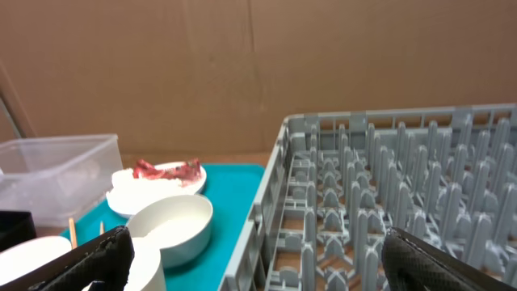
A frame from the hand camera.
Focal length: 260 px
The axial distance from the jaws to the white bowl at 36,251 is 18.1 cm.
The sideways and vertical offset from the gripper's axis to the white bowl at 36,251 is 29.3 cm left and 20.2 cm down.
